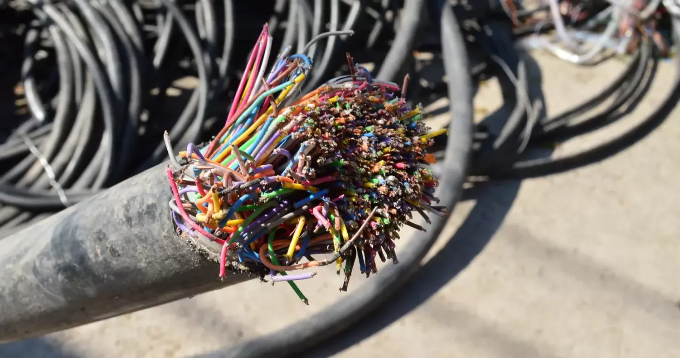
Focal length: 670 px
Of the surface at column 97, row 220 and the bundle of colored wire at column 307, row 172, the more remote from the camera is the surface at column 97, row 220.
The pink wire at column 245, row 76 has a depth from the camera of twenty centimetres.
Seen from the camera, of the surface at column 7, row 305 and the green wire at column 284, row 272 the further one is the surface at column 7, row 305.
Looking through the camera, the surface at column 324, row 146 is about eighteen centimetres away.
